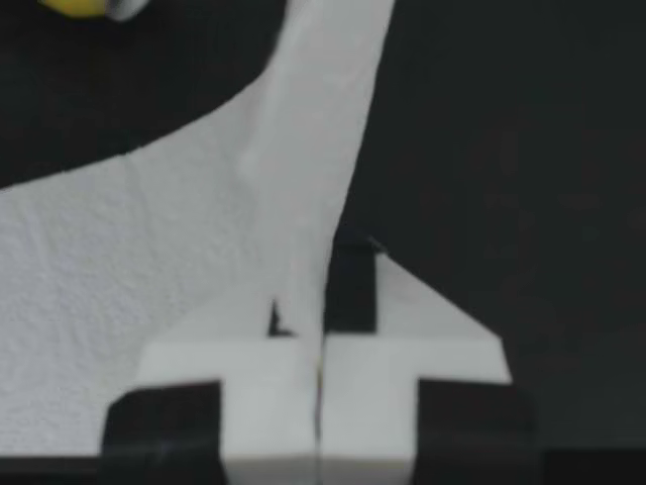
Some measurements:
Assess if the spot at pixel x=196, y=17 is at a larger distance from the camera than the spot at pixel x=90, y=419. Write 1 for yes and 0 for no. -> 1
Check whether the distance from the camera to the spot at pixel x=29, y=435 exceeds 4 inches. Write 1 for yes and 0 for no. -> 1
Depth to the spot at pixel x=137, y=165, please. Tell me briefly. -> I'd estimate 9.5 inches.
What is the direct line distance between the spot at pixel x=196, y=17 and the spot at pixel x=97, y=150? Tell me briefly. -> About 2.7 inches.
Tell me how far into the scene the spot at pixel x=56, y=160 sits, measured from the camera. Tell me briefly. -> Close to 9.3 inches.
